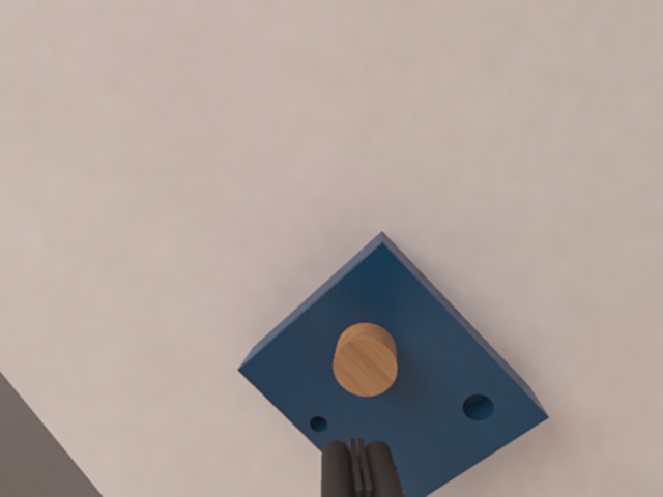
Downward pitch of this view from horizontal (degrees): 75 degrees
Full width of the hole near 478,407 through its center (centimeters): 1.1 cm
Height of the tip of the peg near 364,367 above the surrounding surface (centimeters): 1.2 cm
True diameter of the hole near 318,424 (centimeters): 0.7 cm
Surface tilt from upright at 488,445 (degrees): 90 degrees
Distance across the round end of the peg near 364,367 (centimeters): 2.2 cm
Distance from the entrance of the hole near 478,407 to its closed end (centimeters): 0.8 cm
